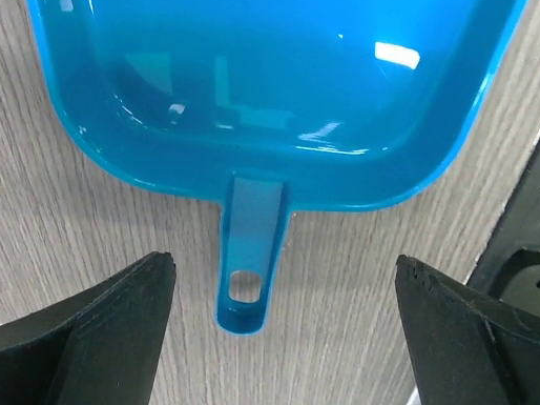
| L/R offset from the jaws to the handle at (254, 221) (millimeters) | 10 to the left |
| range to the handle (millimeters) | 136 |
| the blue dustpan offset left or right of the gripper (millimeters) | 4 to the left |
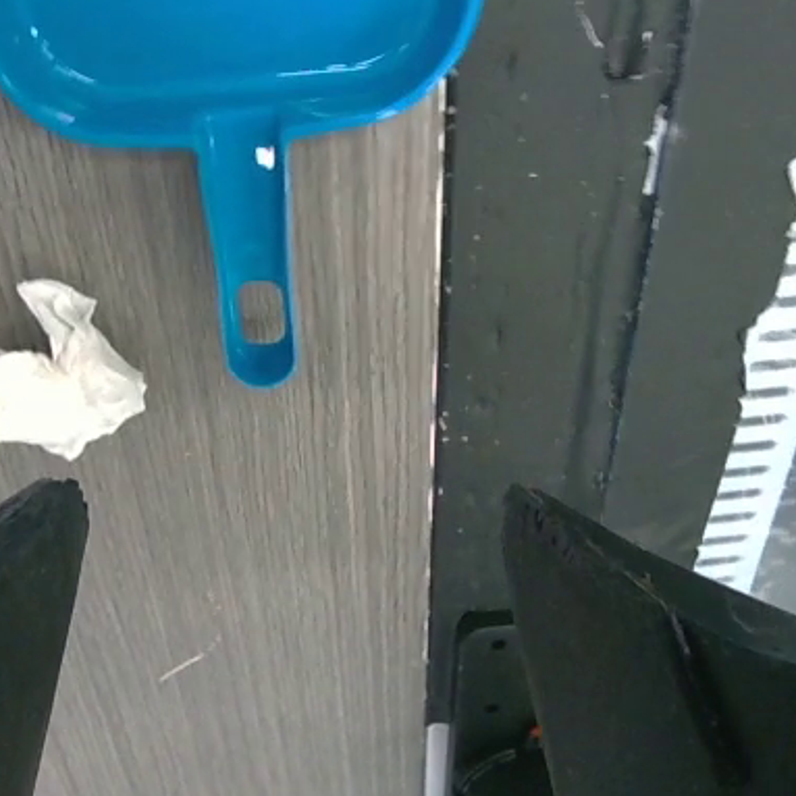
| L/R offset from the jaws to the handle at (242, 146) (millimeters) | 13 to the left |
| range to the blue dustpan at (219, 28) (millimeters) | 199 |
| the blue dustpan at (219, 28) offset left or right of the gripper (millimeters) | 18 to the left |
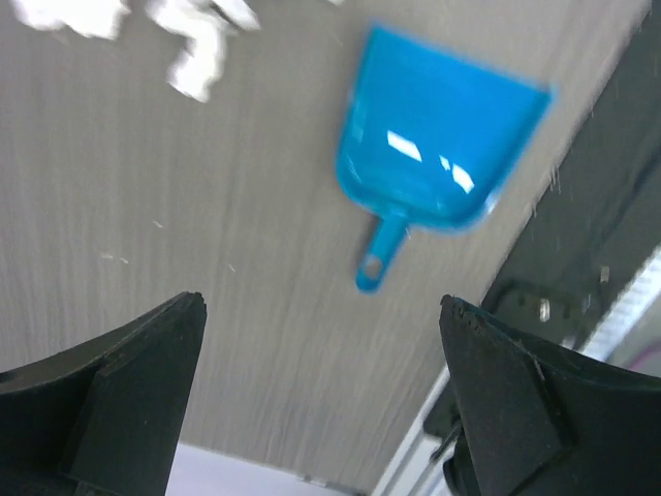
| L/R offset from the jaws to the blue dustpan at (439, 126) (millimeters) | 81 to the right |
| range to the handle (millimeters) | 310 |
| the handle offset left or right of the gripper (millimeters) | 50 to the right |
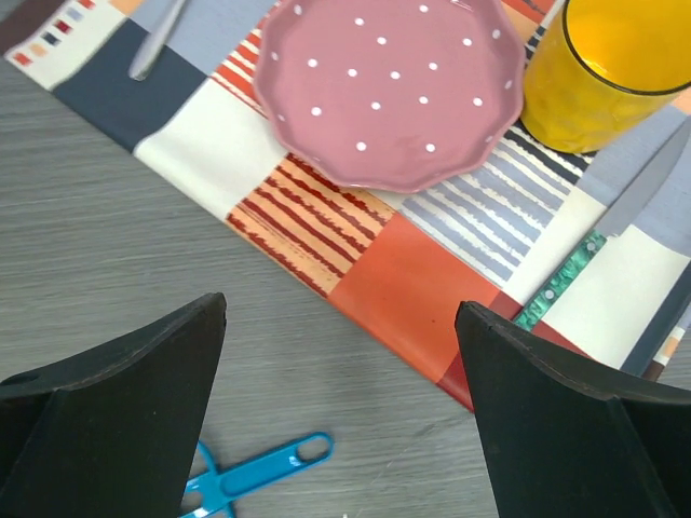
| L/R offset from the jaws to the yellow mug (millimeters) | 194 to the right |
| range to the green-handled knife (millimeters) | 303 |
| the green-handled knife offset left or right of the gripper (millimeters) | 221 to the right |
